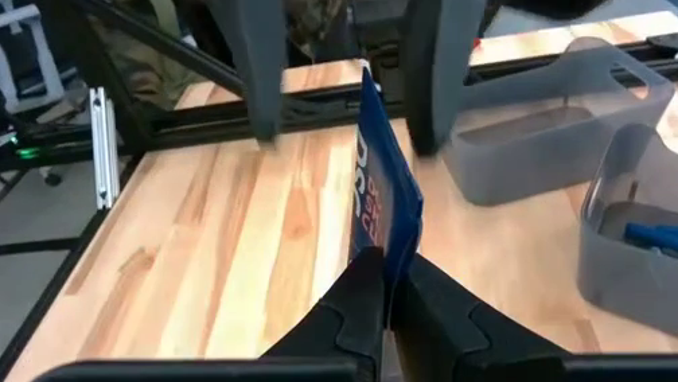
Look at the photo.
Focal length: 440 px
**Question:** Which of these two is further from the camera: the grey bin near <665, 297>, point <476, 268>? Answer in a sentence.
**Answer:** Of the grey bin near <665, 297> and point <476, 268>, the camera is farther from point <476, 268>.

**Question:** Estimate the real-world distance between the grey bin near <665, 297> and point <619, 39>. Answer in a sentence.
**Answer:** A string stretched from the grey bin near <665, 297> to point <619, 39> would measure 45.4 centimeters.

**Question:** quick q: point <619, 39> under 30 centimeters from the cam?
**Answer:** No.

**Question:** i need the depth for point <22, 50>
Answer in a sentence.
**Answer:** The distance from the camera to point <22, 50> is 189.2 centimeters.

